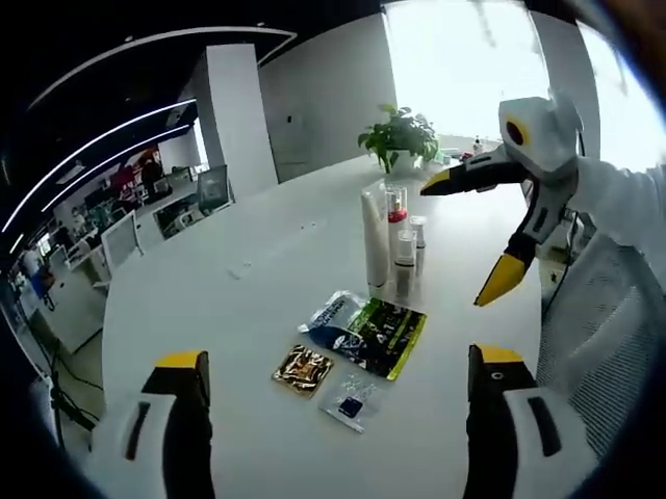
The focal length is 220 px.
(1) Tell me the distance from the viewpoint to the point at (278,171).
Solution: 3.56 m
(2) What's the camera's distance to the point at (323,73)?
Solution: 2.25 m
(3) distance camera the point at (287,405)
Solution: 0.21 m
